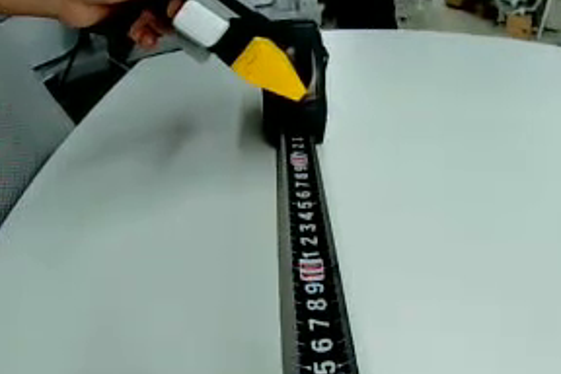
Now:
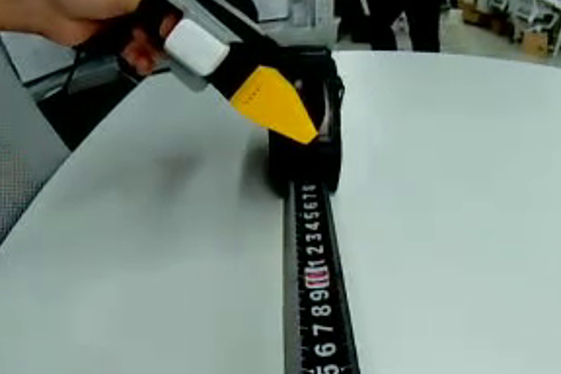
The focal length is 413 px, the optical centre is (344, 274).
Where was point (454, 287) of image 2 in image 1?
[428, 213]
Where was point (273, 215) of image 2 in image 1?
[267, 163]
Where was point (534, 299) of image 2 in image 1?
[500, 223]
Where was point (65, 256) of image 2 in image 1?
[78, 208]
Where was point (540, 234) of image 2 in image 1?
[506, 174]
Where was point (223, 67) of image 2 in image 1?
[223, 39]
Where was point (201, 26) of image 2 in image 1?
[204, 5]
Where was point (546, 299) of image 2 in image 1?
[511, 223]
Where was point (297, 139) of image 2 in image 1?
[288, 96]
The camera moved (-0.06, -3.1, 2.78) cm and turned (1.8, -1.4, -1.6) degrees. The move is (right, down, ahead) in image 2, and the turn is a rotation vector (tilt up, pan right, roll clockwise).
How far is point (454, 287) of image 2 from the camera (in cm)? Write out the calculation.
Same point in image 1: (428, 213)
Lens distortion: small
With the camera's turn undone = (428, 213) rotated by (-1.8, 1.4, 1.6) degrees = (440, 228)
Shift in y = 228 - 287 = -59 px
Pixels from centre = 228 - 274 = -46 px
Depth = (focal length · move down - pixels from centre · move ahead) / shift = (413 · (-3.1) - (-46) · 2.78) / (-59) = (-1280.3 - (-127.88)) / (-59) = -1152.42 / (-59) = 19.5 cm
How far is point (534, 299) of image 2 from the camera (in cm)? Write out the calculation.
Same point in image 1: (500, 223)
Lens distortion: too large to triangulate
Depth ≈ 18.6 cm
